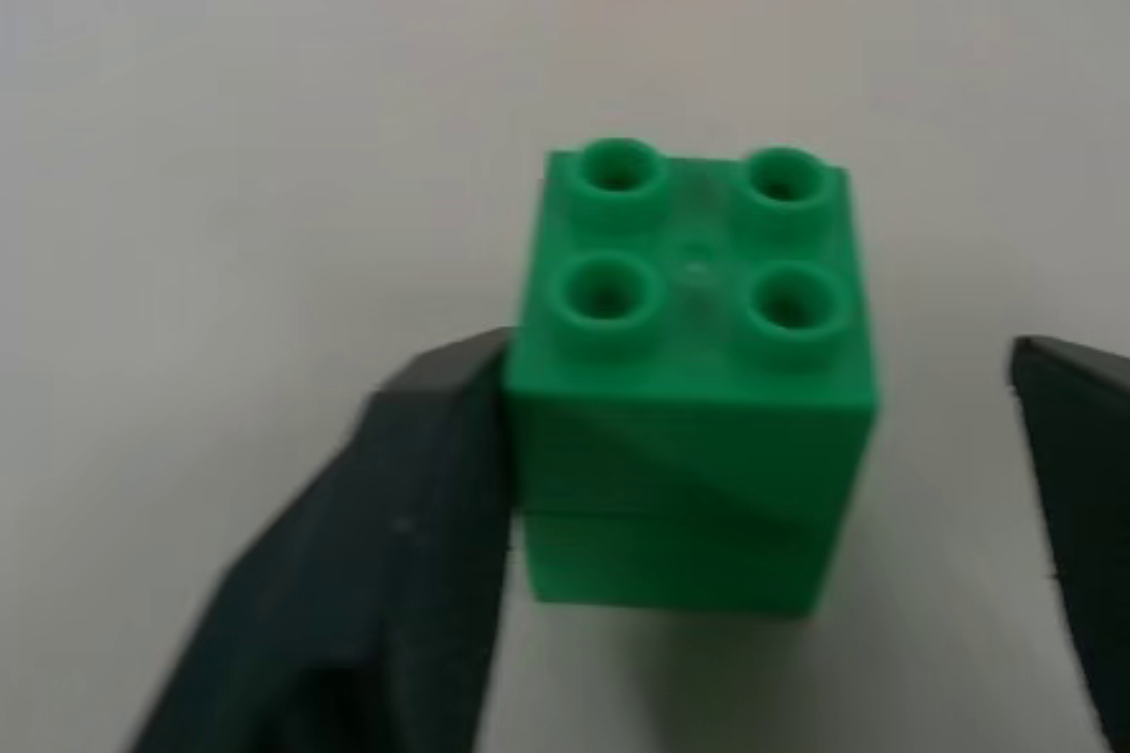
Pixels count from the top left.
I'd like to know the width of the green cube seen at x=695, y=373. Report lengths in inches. 1.2 in
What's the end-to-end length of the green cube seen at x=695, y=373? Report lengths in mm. 46 mm
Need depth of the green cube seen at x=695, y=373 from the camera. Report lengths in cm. 8.2 cm
